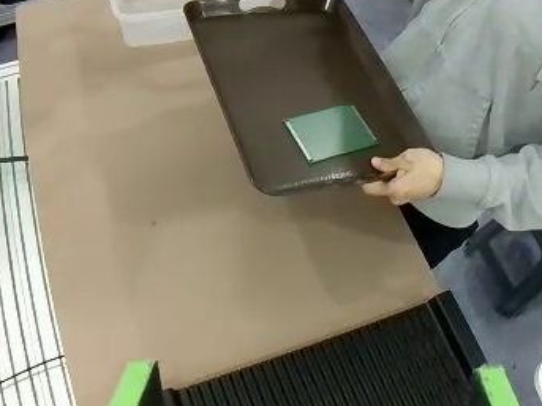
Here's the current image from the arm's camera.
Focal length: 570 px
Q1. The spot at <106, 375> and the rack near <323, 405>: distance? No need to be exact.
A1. 31 cm

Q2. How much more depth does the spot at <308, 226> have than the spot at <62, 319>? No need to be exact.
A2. 13 cm

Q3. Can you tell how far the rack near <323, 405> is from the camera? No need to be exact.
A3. 76 cm

